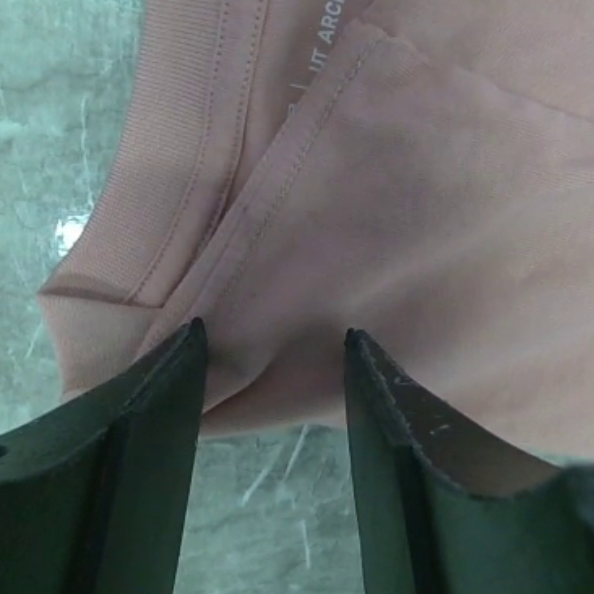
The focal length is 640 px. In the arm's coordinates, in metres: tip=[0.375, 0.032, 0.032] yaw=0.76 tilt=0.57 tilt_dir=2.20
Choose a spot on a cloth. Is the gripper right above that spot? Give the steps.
Cloth: pixel (538, 172)
Where the gripper would land: (273, 323)
Offset right in the image ≈ 0.061 m
Offset up in the image ≈ 0.038 m
Image right, in the arm's axes = (cos(yaw), sin(yaw)) = (cos(0.76), sin(0.76)) = (0.725, 0.689)
Image up, in the arm's axes = (-sin(yaw), cos(yaw)) = (-0.689, 0.725)
Move = offset right * image right + offset up * image up = 0.061 * (0.725, 0.689) + 0.038 * (-0.689, 0.725) = (0.018, 0.070) m
New position = tip + move = (0.375, 0.032) + (0.018, 0.070) = (0.393, 0.102) m
Distance to move = sqrt(0.018^2 + 0.070^2) = 0.072 m
Lined up (within 0.02 m)? 0.072 >= 0.02, so no
